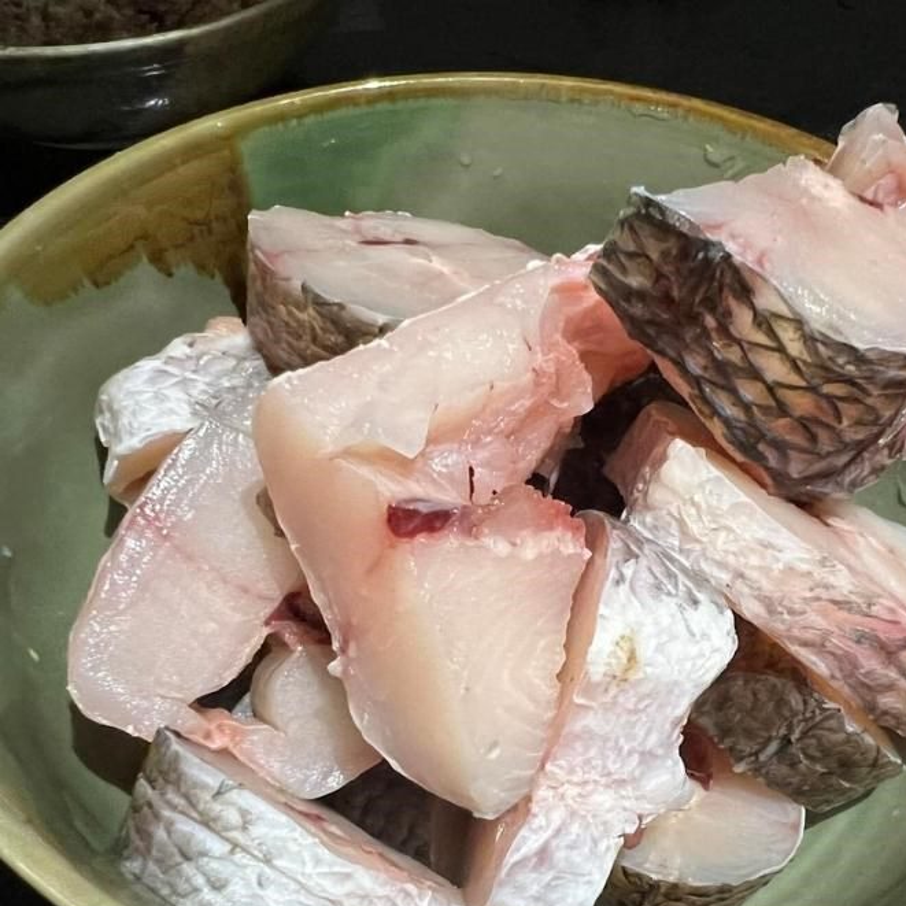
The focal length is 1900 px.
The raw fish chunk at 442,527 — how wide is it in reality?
approximately 4.8 centimetres
